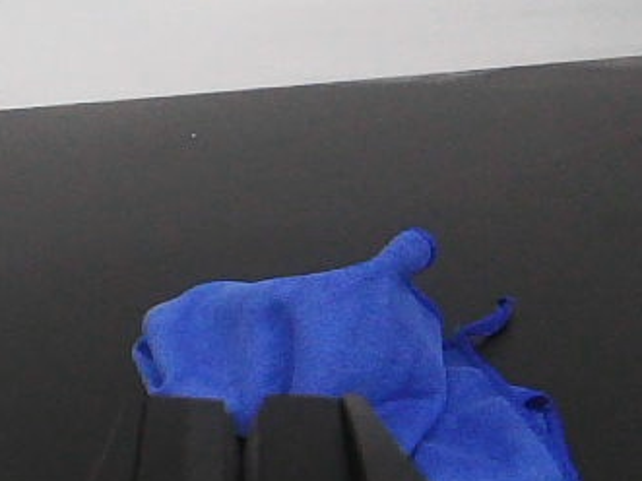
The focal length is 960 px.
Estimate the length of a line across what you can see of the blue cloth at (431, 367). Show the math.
True size ≈ 15.9 cm
Endpoints: (202, 285), (558, 413)
Apparent size = √((558 − 202)² + (413 − 285)²) = 378 px
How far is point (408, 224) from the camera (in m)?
0.61
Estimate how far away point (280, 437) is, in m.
0.10
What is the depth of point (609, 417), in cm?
41.4
